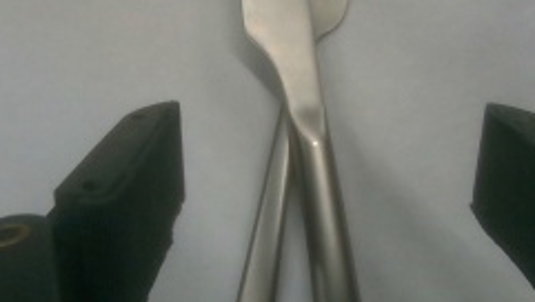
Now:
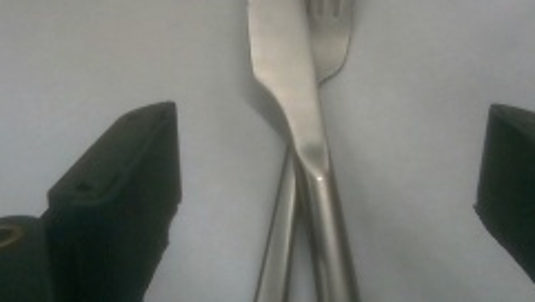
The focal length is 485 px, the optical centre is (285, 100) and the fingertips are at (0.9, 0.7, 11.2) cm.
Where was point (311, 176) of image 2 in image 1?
[306, 141]
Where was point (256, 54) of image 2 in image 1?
[248, 6]
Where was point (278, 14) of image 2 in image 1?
out of view
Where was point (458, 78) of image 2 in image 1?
[465, 37]
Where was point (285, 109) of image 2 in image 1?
[279, 68]
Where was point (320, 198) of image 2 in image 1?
[316, 166]
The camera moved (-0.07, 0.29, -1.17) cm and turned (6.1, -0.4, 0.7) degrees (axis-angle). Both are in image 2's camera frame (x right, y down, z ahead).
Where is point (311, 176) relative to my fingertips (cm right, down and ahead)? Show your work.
Match in image 1: (306, 141)
Lens distortion: small
Corrected for the turn = (306, 141) rotated by (-6.1, 0.4, -0.7) degrees = (311, 193)
Shift in y = 193 - 176 = 17 px
Pixels from centre = 193 - 100 = 93 px
Depth = (focal length × move down - pixels from centre × move ahead) / shift = (485 × 0.29 - 93 × (-1.17)) / 17 = (140.65 - (-108.81)) / 17 = 249.46 / 17 = 14.7 cm
Right of the camera = (x - centre x) × depth / focal length = (311 - 285) × 14.7 / 485 = 0.8 cm
Down from the camera = (y - centre y) × depth / focal length = (176 - 100) × 14.7 / 485 = 2.3 cm
From the fingertips = (right, down, depth) - fingertips = (0.8, 2.3, 14.7) - (0.9, 0.7, 11.2) = (-0.1, 1.6, 3.5) cm
Would the fingertips close on that exact spot? no
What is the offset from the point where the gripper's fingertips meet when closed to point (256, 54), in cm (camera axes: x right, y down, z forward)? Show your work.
Match in image 1: (248, 6)
Lens distortion: small
Corrected for the turn = (248, 6) rotated by (-6.1, 0.4, -0.7) degrees = (251, 59)
Shift in x = 251 - 256 = -5 px, too small to triangulate
Estimated depth ≈ 15.6 cm
Right of the camera = (x - centre x) × depth / focal length = (256 - 285) × 15.6 / 485 = -0.9 cm
Down from the camera = (y - centre y) × depth / focal length = (54 - 100) × 15.6 / 485 = -1.5 cm
From the fingertips = (right, down, depth) - fingertips = (-0.9, -1.5, 15.6) - (0.9, 0.7, 11.2) = (-1.8, -2.2, 4.4) cm
Would the fingertips close on that exact spot? no
